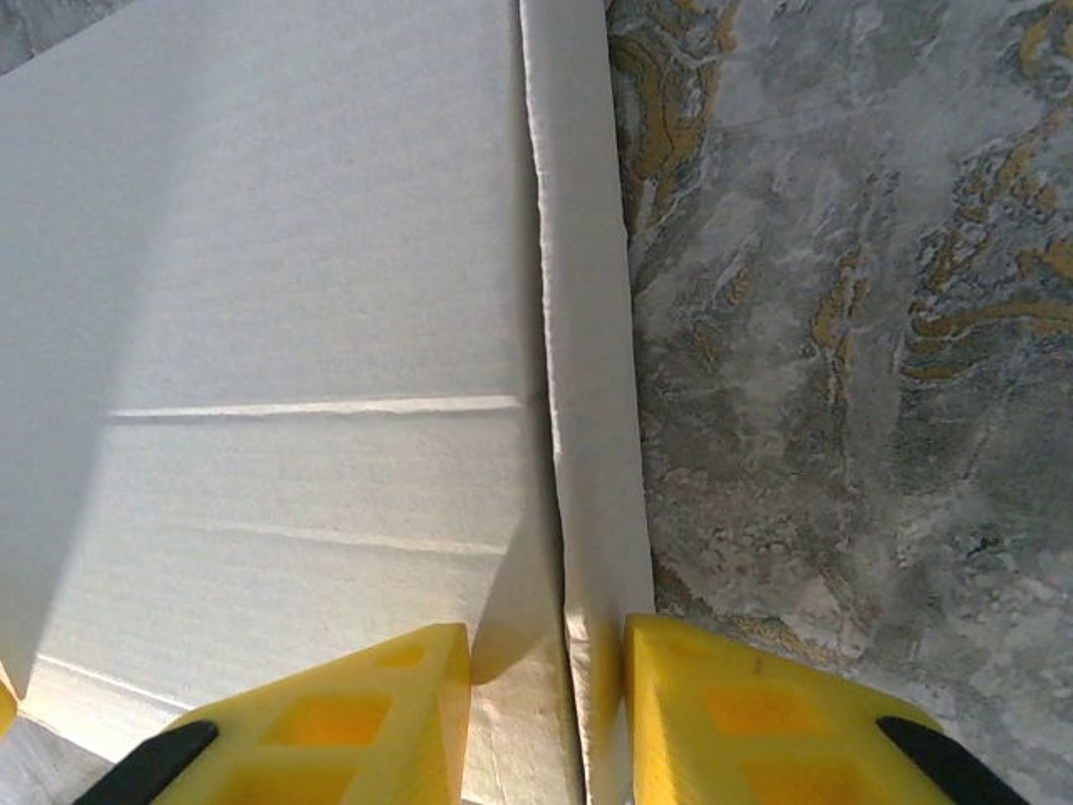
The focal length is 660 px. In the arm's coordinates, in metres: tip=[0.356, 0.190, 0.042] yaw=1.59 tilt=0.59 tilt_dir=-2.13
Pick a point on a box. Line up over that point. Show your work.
Box: at (304, 252)
Going straight down, the gripper lands at: (566, 632)
Offset right in the image ≈ -0.058 m
Offset up in the image ≈ 0.060 m
Image right, in the arm's axes = (cos(yaw), sin(yaw)) = (cos(1.59), sin(1.59)) = (-0.019, 1.000)
Image up, in the arm's axes = (-sin(yaw), cos(yaw)) = (-1.000, -0.019)
Move = offset right × image right + offset up × image up = -0.058 × (-0.019, 1.000) + 0.060 × (-1.000, -0.019) = (-0.059, -0.059) m
New position = tip + move = (0.356, 0.190) + (-0.059, -0.059) = (0.297, 0.131) m
Distance to move = √((-0.059)² + (-0.059)²) = 0.083 m
Already lined up (within 0.02 m)? 0.083 ≥ 0.02, so no
